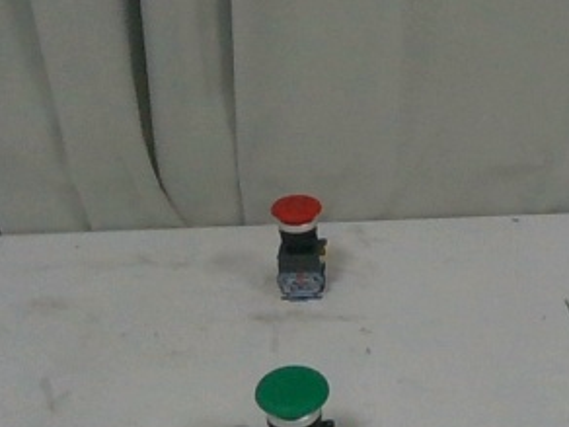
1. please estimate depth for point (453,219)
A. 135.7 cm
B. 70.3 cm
B
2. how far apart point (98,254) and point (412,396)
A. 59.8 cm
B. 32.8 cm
B
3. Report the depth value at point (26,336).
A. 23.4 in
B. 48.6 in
A
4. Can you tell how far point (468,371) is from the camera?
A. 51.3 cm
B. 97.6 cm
A
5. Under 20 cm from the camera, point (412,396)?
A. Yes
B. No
B
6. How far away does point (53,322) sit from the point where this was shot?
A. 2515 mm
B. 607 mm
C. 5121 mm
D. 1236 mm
B
